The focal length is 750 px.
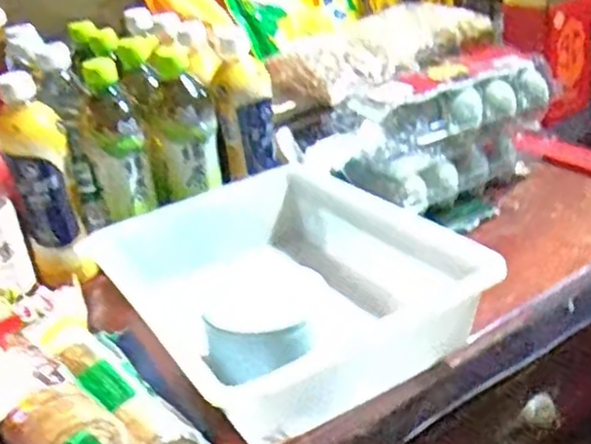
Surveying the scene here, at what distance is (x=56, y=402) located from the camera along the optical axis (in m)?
0.470

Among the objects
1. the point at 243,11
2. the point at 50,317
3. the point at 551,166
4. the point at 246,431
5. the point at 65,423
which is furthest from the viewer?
the point at 243,11

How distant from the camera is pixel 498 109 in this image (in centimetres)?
84.0

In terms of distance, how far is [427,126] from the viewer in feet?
2.668

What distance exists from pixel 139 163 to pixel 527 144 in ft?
1.539

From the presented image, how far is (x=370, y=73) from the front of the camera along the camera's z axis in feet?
2.910

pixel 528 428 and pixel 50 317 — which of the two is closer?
pixel 50 317

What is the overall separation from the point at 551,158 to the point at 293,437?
0.540m

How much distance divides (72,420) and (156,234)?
368 mm

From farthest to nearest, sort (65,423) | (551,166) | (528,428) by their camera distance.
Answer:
(551,166)
(528,428)
(65,423)

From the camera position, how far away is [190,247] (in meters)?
0.830

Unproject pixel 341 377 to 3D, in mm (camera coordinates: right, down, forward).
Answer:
(32, 110, 532)

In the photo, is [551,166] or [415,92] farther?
[551,166]

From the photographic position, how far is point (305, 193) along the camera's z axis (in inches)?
31.77

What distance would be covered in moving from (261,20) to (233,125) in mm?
279

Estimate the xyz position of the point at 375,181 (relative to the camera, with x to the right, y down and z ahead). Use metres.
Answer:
(0.090, -0.046, 0.846)

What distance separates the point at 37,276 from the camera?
2.527ft

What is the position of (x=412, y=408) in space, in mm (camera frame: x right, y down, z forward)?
(93, 148, 595)

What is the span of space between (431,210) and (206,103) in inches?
10.71

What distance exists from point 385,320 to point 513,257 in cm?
26.7

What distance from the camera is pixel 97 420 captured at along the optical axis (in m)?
0.462

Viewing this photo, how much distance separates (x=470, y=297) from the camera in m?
0.568

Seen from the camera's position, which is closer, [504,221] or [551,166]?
[504,221]
